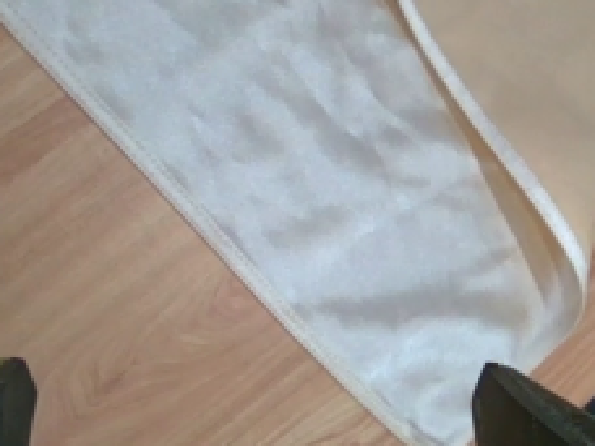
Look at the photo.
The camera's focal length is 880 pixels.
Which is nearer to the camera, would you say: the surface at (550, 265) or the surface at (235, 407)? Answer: the surface at (235, 407)
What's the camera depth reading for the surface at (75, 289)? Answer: about 12.9 inches
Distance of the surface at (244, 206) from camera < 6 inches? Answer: no
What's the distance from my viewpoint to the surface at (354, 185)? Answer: about 14.8 inches
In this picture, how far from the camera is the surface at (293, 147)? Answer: about 14.2 inches
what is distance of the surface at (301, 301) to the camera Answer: about 14.6 inches
